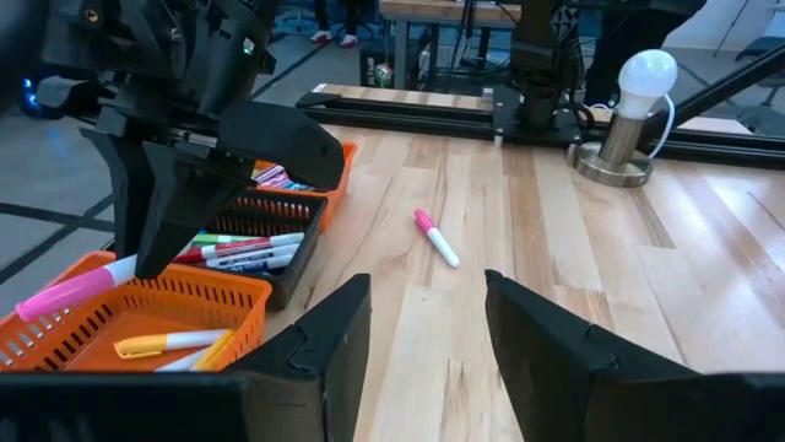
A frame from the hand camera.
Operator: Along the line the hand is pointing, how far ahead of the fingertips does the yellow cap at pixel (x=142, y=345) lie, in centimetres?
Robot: It's 14 centimetres.
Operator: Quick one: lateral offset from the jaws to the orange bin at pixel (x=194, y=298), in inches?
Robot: That's 6 inches left.
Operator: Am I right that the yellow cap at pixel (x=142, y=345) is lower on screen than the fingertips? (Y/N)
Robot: Y.
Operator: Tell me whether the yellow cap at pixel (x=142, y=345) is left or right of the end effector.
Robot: Left, as far as I can tell.
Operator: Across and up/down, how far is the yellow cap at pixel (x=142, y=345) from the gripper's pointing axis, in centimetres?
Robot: You'd move 19 centimetres left and 12 centimetres down.
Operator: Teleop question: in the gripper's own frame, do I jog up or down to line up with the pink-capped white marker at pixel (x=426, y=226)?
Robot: Move the gripper down.
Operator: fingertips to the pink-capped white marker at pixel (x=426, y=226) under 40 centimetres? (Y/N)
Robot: Y
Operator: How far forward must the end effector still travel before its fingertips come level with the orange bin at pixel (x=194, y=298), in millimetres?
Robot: The orange bin at pixel (x=194, y=298): 166 millimetres.
